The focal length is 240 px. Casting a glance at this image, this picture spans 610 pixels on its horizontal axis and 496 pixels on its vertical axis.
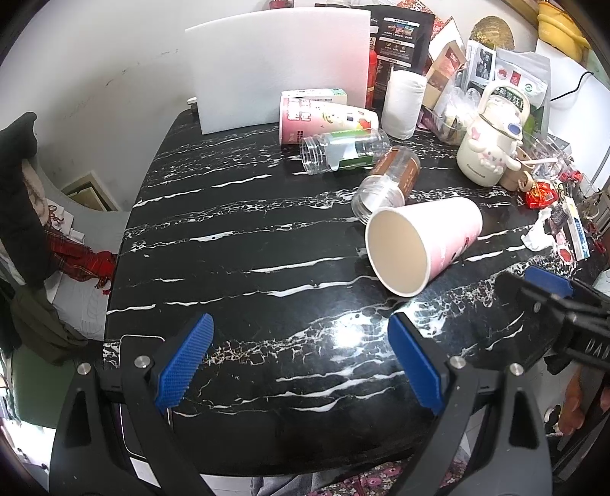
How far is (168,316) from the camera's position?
0.729 ft

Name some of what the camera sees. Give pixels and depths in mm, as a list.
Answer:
- phone (138, 345): 194 mm
- black marble table (248, 267): 255 mm
- white board (278, 64): 343 mm
- pink paper cup (438, 236): 177 mm

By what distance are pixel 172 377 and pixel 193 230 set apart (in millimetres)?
249

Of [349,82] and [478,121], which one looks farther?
[349,82]

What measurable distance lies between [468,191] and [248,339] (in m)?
0.402

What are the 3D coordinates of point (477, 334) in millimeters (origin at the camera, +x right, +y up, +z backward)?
(201, -103, -195)

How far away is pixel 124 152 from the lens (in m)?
0.589

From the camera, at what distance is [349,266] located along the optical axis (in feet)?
0.827

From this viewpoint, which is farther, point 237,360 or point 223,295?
point 223,295

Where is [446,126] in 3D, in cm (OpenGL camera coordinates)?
(29.5, 23.7, -36.4)

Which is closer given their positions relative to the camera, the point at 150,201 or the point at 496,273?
the point at 496,273

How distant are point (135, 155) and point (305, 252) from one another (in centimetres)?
73.4

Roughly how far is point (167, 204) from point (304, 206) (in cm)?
21.3

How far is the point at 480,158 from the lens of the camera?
275mm

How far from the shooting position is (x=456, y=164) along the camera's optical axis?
36.1 centimetres

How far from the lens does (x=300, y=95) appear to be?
1.190ft

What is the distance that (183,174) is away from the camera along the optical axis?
35.8cm

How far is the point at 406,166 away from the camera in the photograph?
0.875 feet
